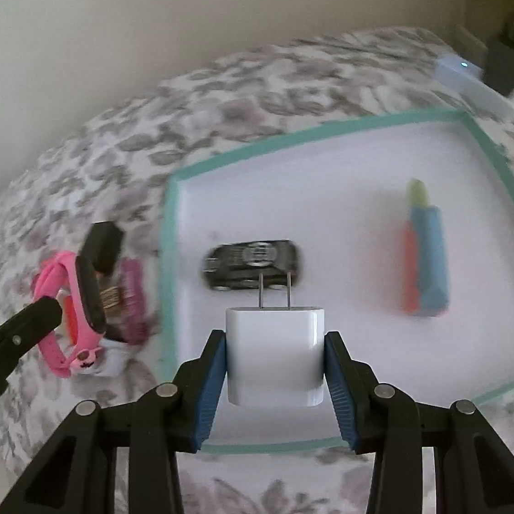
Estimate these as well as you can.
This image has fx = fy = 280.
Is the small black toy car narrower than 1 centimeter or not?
no
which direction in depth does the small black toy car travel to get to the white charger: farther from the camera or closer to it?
closer
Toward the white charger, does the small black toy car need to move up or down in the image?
down
